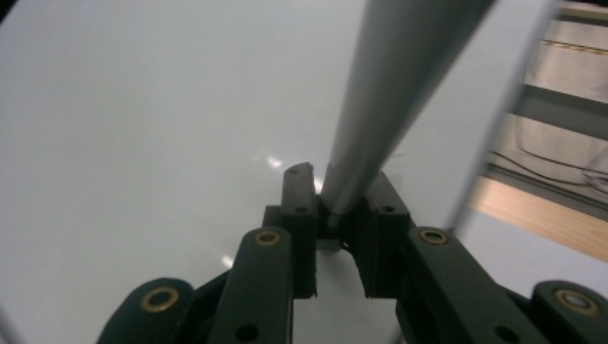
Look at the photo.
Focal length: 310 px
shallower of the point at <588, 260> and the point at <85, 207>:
The point at <85, 207>.
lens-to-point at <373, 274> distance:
0.078 m.
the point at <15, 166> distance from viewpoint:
0.208 m.
